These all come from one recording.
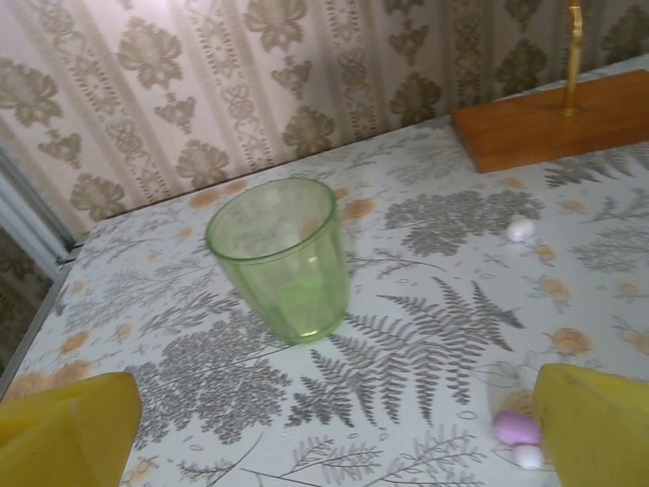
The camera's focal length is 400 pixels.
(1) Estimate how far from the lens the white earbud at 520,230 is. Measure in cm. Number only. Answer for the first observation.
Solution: 29.6
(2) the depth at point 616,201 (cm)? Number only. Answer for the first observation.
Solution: 31.0
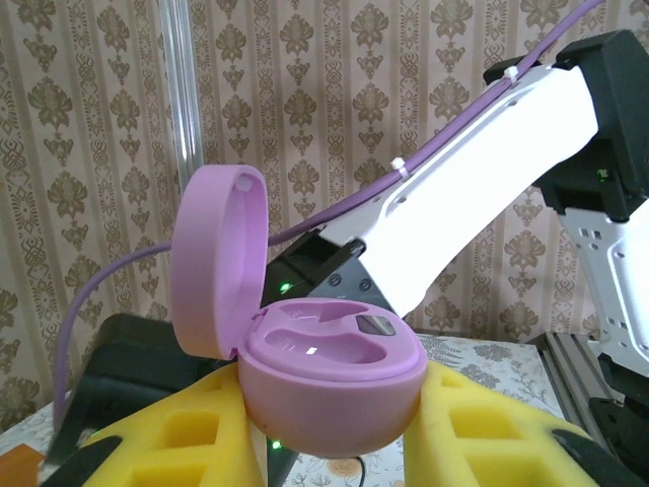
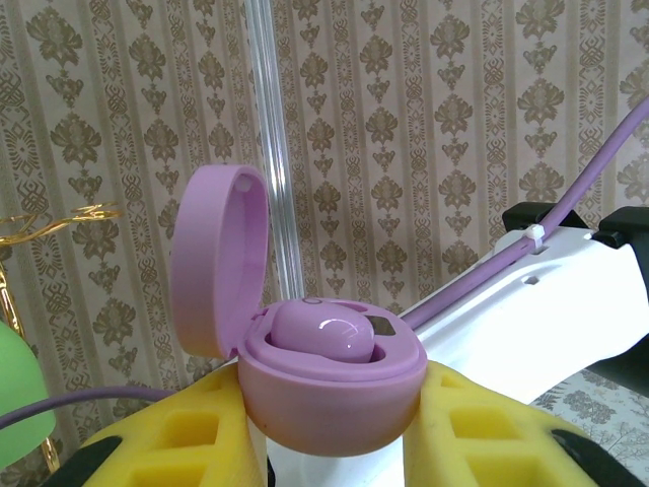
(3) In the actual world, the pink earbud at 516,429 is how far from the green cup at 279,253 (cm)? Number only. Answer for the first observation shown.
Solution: 14.6
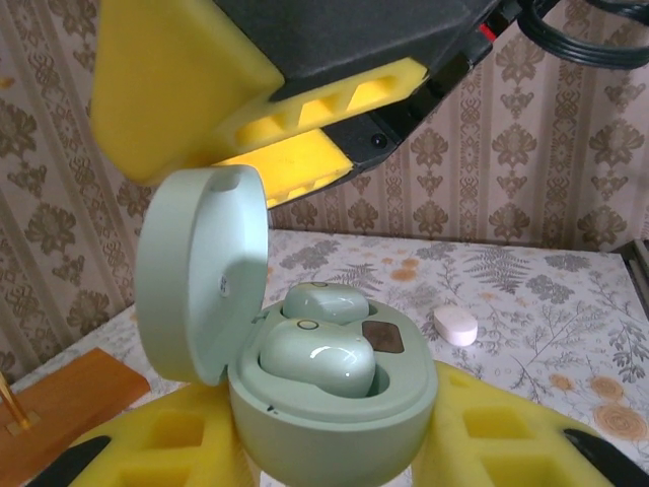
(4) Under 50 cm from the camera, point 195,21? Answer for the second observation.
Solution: no
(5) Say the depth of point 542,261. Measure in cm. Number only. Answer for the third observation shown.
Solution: 17.5
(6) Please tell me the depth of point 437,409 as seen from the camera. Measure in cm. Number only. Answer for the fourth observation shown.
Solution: 6.8
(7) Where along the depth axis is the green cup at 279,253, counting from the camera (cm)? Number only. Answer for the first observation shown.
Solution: 21.0
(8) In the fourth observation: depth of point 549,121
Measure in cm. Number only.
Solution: 61.7
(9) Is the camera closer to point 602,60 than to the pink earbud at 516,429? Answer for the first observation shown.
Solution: no
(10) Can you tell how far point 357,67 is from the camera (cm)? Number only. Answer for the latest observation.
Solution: 6.0
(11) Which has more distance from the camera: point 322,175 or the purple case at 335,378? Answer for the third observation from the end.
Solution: point 322,175
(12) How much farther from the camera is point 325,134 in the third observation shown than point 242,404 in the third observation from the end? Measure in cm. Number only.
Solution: 78.2
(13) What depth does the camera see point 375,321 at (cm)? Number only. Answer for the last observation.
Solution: 8.9
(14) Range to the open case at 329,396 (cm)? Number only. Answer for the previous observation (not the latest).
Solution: 6.5
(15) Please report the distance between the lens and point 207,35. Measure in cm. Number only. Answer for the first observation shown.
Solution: 42.5
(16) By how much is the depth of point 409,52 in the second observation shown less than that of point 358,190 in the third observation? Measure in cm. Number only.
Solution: 14.1
